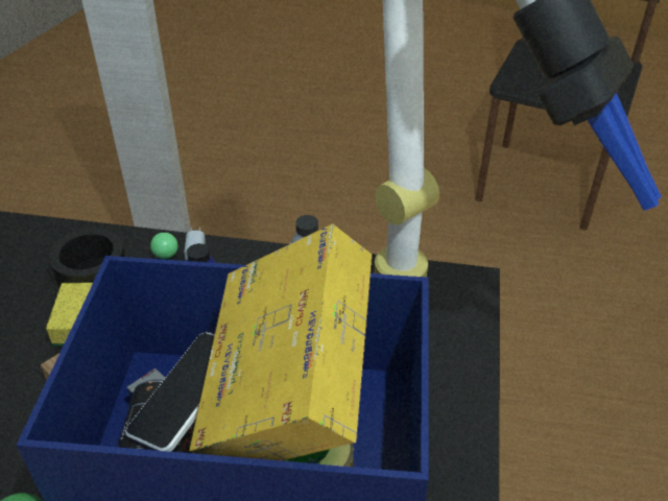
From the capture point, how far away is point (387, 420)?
0.908m

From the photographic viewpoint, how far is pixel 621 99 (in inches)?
93.43

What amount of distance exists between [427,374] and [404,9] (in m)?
0.398

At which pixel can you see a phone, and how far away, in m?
(174, 400), 0.776 m

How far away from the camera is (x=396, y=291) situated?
2.840ft

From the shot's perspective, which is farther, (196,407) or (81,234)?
(81,234)

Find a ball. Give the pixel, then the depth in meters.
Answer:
(164, 245), 1.098 meters

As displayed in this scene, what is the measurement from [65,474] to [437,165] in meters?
2.337

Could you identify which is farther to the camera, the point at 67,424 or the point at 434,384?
the point at 434,384

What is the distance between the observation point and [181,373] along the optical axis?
2.631 feet

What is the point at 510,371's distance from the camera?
214.3 centimetres

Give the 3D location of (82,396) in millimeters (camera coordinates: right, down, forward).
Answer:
(-277, 161, 821)

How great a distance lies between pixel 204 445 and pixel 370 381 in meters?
0.310

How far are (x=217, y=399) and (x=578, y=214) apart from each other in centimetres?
220.9

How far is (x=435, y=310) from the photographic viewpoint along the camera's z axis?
1.048m

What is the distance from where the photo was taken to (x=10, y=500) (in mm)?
762

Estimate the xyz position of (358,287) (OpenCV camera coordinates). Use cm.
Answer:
(2.4, 3.6, 72.8)

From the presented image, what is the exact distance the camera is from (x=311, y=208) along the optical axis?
8.829ft

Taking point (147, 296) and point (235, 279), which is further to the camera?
point (147, 296)

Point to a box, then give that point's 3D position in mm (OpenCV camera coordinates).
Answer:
[288, 353], at (-41, 93, 674)
